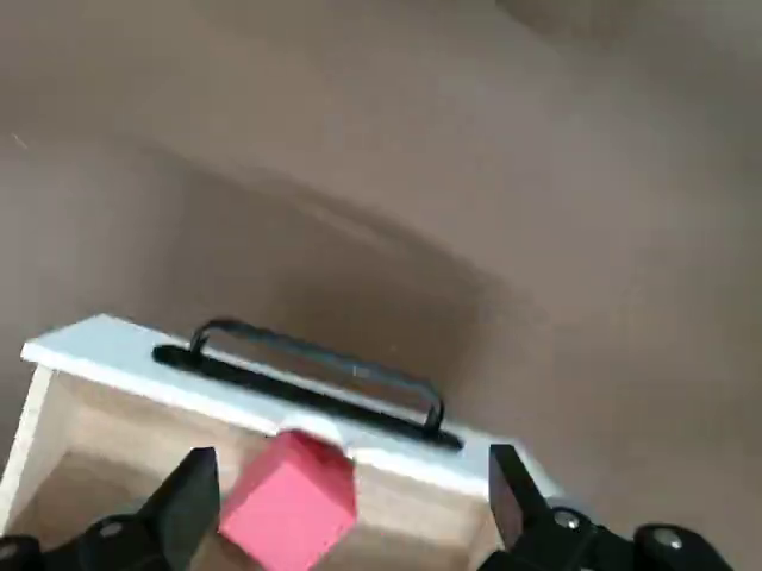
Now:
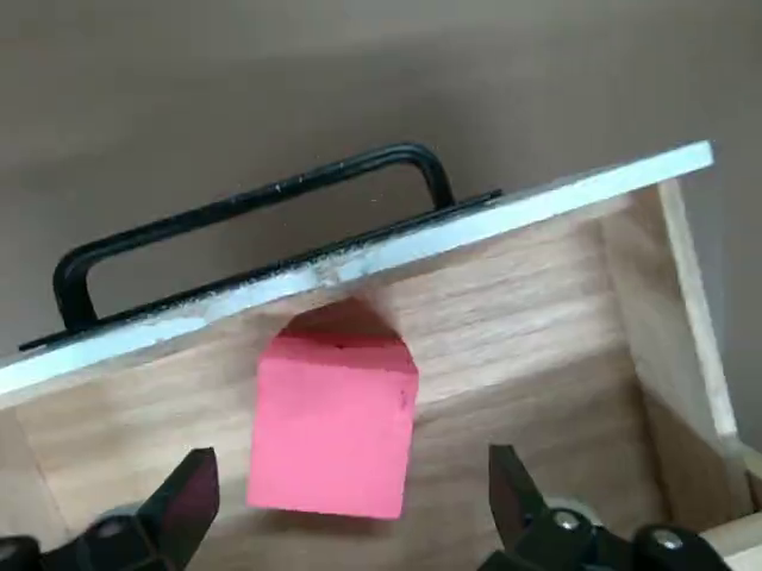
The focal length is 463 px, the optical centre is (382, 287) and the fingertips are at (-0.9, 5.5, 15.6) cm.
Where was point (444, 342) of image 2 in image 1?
[375, 487]
